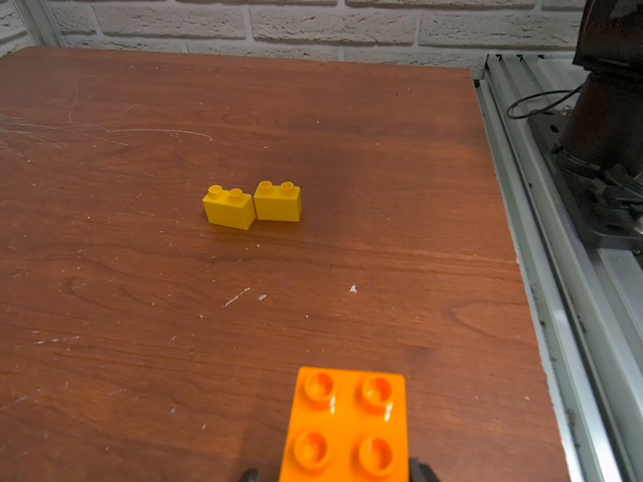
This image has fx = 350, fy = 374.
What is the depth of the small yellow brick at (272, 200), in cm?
25.3
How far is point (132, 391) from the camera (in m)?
0.17
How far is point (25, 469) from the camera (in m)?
0.15
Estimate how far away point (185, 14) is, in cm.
55.3
